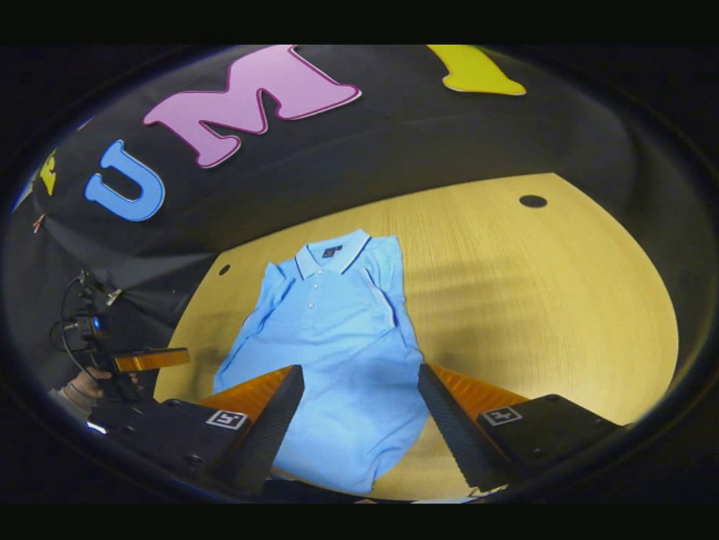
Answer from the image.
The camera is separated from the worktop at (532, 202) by 366 millimetres.
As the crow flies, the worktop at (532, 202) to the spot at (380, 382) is 455 millimetres.
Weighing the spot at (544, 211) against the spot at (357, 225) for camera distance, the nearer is the spot at (544, 211).
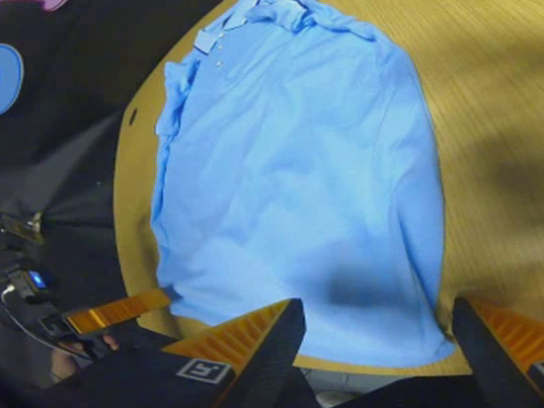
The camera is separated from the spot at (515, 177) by 127 millimetres.
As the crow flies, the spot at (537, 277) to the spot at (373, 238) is 100 millimetres.
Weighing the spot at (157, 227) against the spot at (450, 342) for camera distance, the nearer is the spot at (450, 342).
